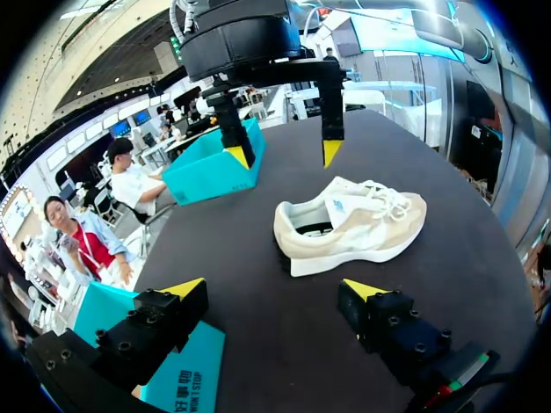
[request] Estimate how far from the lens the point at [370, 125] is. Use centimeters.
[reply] 71.2 centimetres
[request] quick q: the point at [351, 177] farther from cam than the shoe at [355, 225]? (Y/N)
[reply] Y
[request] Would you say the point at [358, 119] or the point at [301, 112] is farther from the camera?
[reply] The point at [301, 112]
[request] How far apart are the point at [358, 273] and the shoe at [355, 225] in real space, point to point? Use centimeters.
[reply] 9.6 centimetres
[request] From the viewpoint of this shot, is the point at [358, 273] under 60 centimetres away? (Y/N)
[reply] Y
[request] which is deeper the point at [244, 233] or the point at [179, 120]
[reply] The point at [179, 120]
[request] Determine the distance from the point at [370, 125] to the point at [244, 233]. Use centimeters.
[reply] 72.6 centimetres
